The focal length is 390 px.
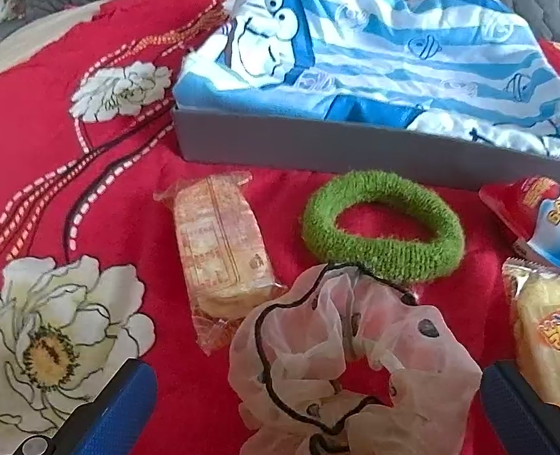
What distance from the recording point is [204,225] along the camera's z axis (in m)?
0.183

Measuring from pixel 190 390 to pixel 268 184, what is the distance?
0.131 metres

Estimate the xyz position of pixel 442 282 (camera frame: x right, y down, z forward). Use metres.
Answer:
(0.080, 0.027, 0.178)

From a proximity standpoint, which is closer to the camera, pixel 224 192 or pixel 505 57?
pixel 224 192

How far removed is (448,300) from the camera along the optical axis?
172 millimetres

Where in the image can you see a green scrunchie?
[382,232]

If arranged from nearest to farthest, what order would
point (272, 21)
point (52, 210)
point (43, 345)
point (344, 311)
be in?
point (344, 311)
point (43, 345)
point (52, 210)
point (272, 21)

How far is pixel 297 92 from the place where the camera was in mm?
217

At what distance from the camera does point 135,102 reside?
0.286m

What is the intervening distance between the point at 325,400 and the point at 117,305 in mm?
116

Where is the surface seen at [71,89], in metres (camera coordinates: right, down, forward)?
(-0.189, -0.124, 0.295)

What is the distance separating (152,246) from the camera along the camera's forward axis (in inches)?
7.99

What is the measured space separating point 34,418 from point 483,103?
0.394 m

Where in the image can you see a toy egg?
[554,225]

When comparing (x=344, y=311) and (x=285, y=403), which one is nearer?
(x=285, y=403)

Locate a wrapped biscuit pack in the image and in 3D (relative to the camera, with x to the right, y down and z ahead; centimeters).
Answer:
(221, 252), at (-2.6, 1.1, 17.1)

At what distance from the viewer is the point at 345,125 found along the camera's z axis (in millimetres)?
214

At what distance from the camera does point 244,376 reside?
4.87 inches

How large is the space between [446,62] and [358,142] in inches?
8.71

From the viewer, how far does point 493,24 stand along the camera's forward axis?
12.16 inches

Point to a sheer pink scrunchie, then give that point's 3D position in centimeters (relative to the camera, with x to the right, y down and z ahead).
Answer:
(353, 403), at (2.3, 5.8, 11.7)
